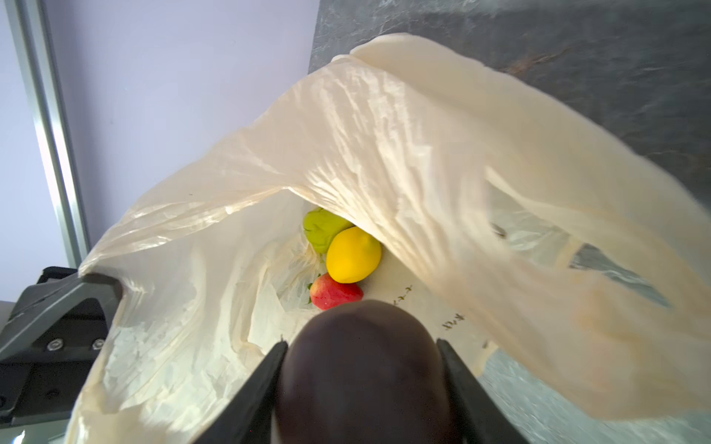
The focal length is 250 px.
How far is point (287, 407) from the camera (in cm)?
6.6
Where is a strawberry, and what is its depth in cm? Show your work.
Pixel: (334, 294)
Endpoints: (310, 296), (356, 283)
Apparent size = sqrt((356 - 310)**2 + (296 - 283)**2) = 48 px
Physical size ~ 6.6 cm
Distance from the camera = focal length * physical size / apparent size = 250 * 6.6 / 48 = 34.4 cm
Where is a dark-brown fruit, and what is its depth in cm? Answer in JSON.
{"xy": [361, 376], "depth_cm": 6.5}
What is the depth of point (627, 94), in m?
0.149
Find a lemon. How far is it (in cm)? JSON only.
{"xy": [352, 253], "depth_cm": 30.3}
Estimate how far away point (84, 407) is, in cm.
14.3
